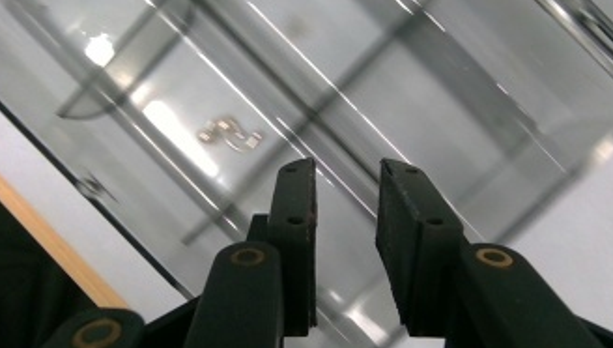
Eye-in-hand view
the point at column 118, row 30 distance to camera	15 cm
the point at column 587, row 275 distance to camera	14 cm
the point at column 223, row 122 distance to camera	15 cm
the point at column 406, row 148 distance to camera	15 cm
the point at column 36, row 21 distance to camera	16 cm
the point at column 298, row 201 distance to camera	8 cm
the point at column 172, row 326 distance to camera	6 cm
